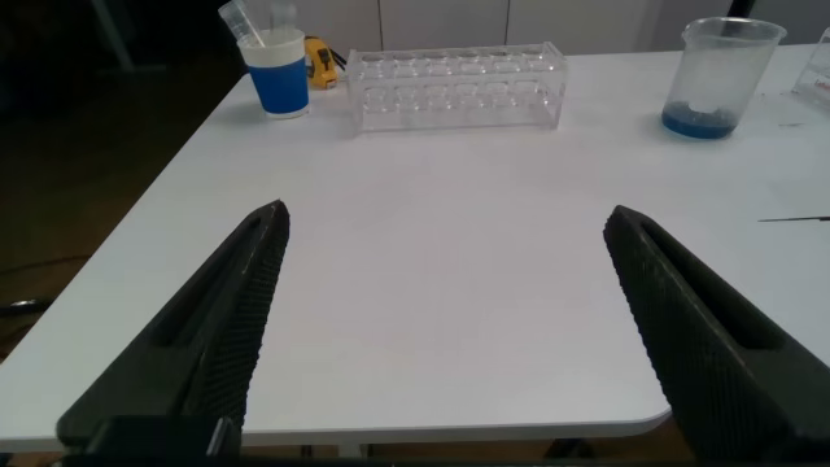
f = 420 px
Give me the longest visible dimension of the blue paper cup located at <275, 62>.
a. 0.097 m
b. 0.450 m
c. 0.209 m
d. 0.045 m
a
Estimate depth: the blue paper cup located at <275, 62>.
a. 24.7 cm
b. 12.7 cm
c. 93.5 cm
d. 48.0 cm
d
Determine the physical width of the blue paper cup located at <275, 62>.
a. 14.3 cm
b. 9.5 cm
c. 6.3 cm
c
